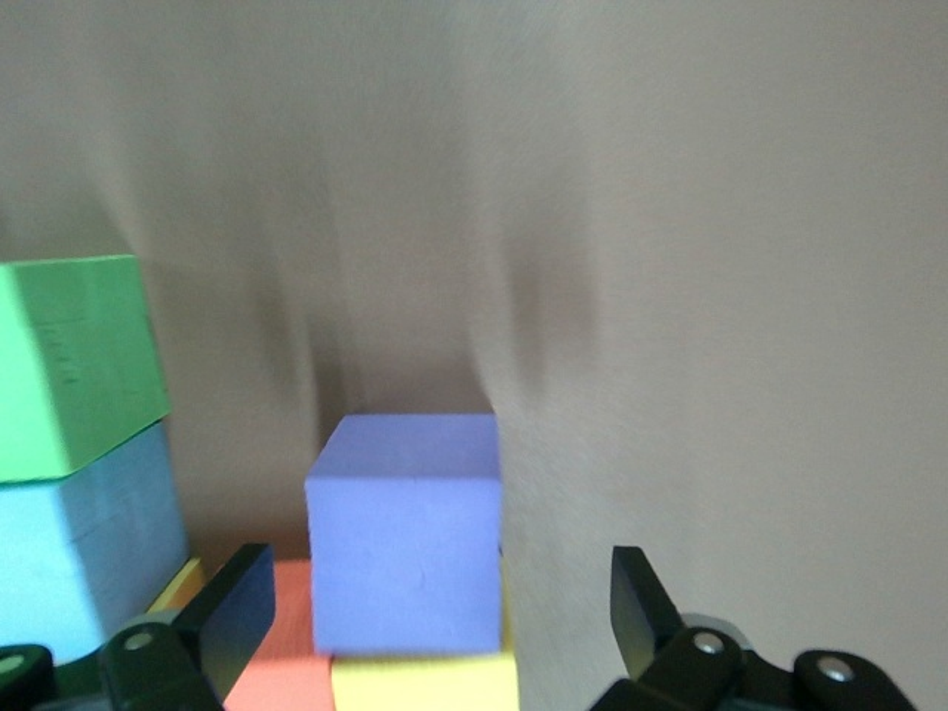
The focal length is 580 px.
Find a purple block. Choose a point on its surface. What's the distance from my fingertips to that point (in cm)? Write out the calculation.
Where the fingertips would meet: pixel (442, 578), depth ≈ 16.4 cm
Purple block: pixel (403, 488), depth ≈ 15.2 cm
Ahead = object depth − fingertip depth = 15.2 − 16.4 = -1.2 cm
Right of the fingertips ≈ -1.0 cm
Down from the fingertips ≈ -2.9 cm
Total distance = √(ahead² + right² + down²) = √((-1.2)² + (-1.0)² + (-2.9)²) = 3.3 cm
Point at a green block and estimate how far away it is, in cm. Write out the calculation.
Location: (80, 369)
Edges: (71, 260), (85, 464)
Size in the image = √((85 − 71)² + (464 − 260)²) = 204 px
Real size ≈ 6.4 cm
Distance from the camera = focal length × real size ÷ size in the image = 580 × 6.4 ÷ 204 = 18.2 cm
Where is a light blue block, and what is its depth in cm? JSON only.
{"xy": [94, 541], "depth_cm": 18.1}
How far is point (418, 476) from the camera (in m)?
0.154
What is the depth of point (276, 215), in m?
0.207
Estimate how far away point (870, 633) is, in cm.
24.9
